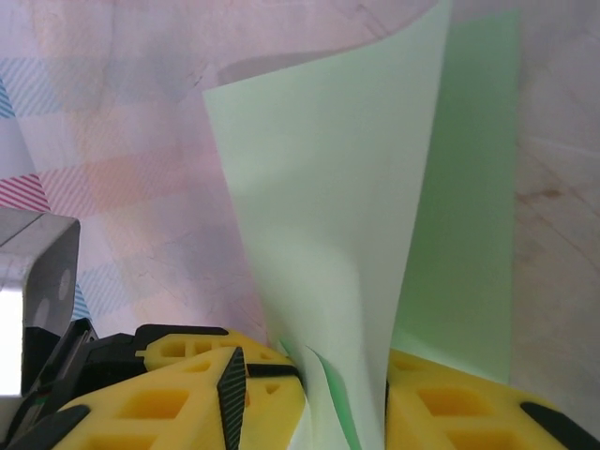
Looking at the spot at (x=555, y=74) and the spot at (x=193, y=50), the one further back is the spot at (x=193, y=50).
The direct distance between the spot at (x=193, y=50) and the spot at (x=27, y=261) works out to 9.4 centimeters.
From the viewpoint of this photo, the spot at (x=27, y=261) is 9.6 centimeters away.
